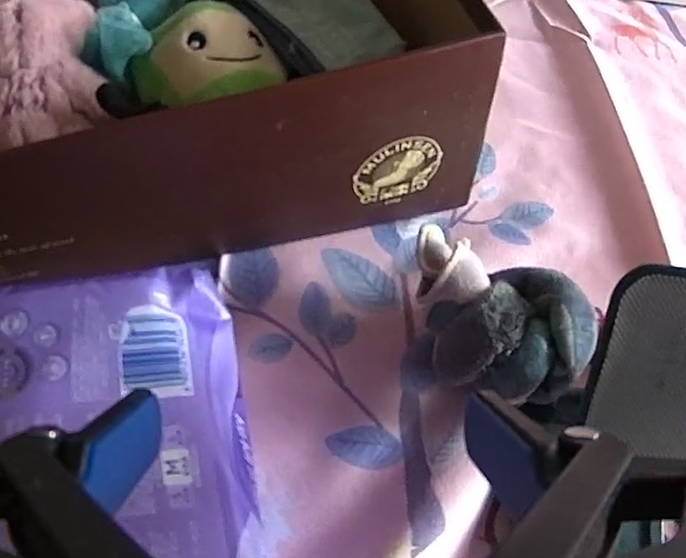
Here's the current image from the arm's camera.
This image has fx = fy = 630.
Pixel (457, 345) or pixel (539, 7): which one is farther away from the camera? Answer in JSON.
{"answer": "pixel (539, 7)"}

From the camera's viewpoint, is pixel (175, 426) closer in than pixel (211, 291)? Answer in JSON.
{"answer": true}

With pixel (516, 450) as zero, what's the depth of pixel (464, 211)? Answer in millimeters. Answer in JSON.
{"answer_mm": 215}

How far into the scene is pixel (373, 376), counting from the camera? Answer in millimeters. Answer in JSON.
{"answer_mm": 276}

